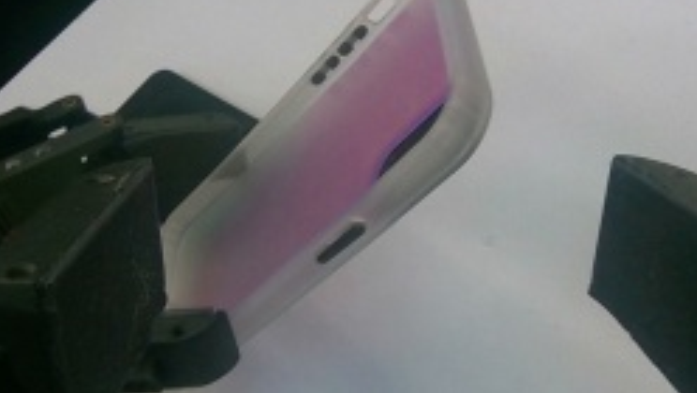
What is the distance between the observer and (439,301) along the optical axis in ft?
0.824

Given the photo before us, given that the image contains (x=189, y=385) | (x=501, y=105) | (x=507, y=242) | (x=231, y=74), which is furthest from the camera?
(x=231, y=74)

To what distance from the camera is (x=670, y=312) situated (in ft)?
0.274

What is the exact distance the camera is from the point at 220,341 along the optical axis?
150 mm

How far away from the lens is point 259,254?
175 mm

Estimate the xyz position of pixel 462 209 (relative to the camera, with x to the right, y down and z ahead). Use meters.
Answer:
(0.050, 0.006, 0.272)

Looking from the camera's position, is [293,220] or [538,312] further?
[538,312]

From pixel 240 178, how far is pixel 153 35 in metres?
0.276

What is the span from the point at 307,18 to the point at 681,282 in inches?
13.20

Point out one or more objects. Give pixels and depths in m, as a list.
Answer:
- case (333,158): 0.156 m

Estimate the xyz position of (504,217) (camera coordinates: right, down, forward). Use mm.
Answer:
(66, 9, 262)

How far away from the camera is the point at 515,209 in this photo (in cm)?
26.3

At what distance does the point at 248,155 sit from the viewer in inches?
8.12

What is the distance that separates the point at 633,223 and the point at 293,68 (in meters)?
0.294

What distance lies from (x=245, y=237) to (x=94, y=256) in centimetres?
11.3

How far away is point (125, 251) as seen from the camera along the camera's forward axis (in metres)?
0.086

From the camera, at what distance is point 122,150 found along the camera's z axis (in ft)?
0.670

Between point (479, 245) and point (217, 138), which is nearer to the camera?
point (217, 138)
